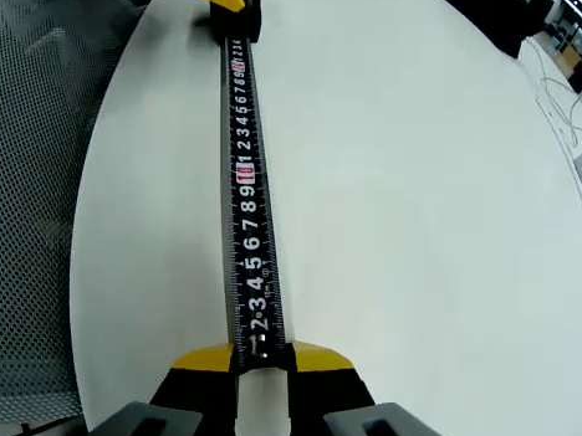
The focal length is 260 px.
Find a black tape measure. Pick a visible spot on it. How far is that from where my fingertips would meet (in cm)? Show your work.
Where the fingertips would meet: at (263, 342), depth ≈ 12.5 cm
Black tape measure: at (254, 291), depth ≈ 12.5 cm
Ahead = object depth - fingertip depth = 12.5 - 12.5 = 0.0 cm
Right of the fingertips ≈ -0.5 cm
Down from the fingertips ≈ -2.8 cm
Total distance = sqrt(ahead^2 + right^2 + down^2) = sqrt(0.0^2 + (-0.5)^2 + (-2.8)^2) = 2.8 cm
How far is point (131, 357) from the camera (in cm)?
12.8
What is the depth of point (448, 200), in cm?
15.2
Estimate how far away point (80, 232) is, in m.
0.153
